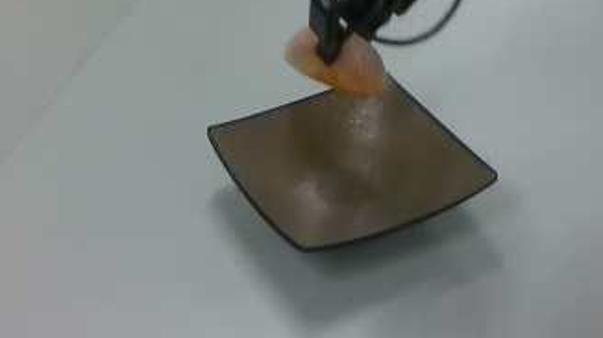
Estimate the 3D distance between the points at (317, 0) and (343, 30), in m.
0.056
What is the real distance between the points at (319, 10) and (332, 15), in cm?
1.5
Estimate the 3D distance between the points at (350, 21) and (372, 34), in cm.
6.6
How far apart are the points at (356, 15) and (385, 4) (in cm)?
3.6
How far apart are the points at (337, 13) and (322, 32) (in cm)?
3.1
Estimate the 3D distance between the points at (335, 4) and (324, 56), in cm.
9.3
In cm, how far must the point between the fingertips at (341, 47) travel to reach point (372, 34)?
3.2
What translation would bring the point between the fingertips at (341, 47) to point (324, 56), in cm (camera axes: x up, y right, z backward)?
-1.0, -1.8, 2.6
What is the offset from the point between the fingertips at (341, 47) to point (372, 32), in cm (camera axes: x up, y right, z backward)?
1.3, 2.8, 1.2
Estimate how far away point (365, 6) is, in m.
0.979
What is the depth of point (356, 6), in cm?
97.8
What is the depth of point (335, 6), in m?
0.953
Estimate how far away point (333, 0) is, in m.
0.954
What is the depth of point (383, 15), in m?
1.029
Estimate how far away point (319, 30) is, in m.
0.997
